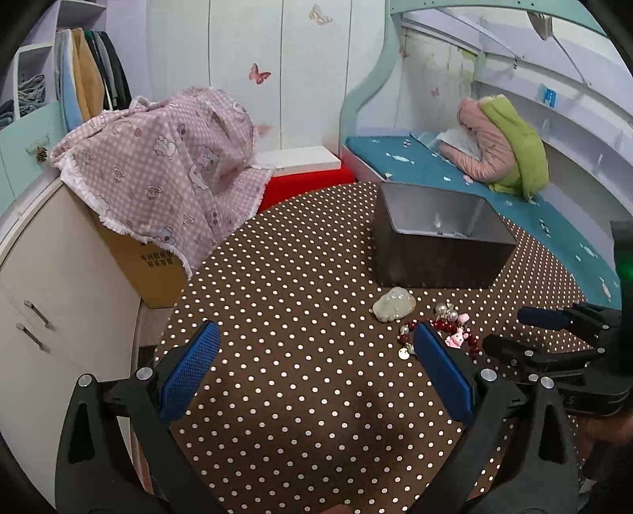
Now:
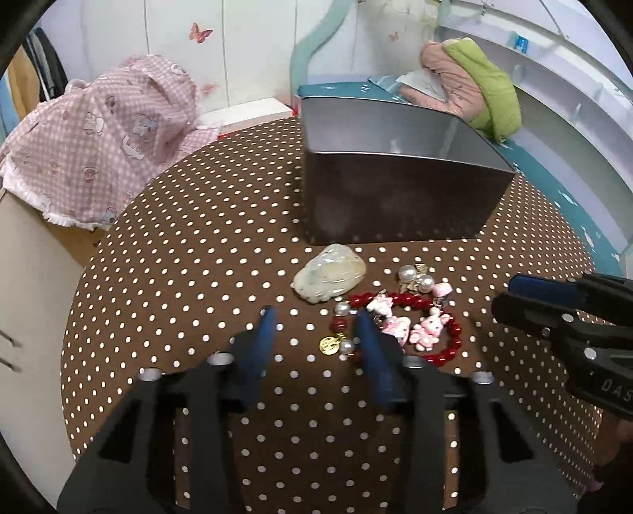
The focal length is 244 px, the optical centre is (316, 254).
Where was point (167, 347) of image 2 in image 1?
[280, 344]
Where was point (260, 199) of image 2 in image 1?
[343, 251]
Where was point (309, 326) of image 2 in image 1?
[380, 336]
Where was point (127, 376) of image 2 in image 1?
[240, 363]
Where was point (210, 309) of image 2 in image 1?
[314, 321]
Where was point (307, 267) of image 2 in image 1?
[380, 300]
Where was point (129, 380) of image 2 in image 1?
[243, 366]
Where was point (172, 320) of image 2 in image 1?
[284, 326]
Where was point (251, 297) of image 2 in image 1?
[343, 316]
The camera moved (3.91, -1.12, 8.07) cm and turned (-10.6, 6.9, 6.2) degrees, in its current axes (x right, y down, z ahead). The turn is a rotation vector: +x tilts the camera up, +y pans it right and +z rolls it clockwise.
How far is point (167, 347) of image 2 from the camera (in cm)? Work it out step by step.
Same point in image 1: (280, 344)
Lens distortion: too large to triangulate
Estimated depth ≈ 11.2 cm
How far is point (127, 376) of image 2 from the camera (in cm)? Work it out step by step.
Same point in image 1: (240, 363)
Lens distortion: too large to triangulate
Estimated depth ≈ 9.7 cm
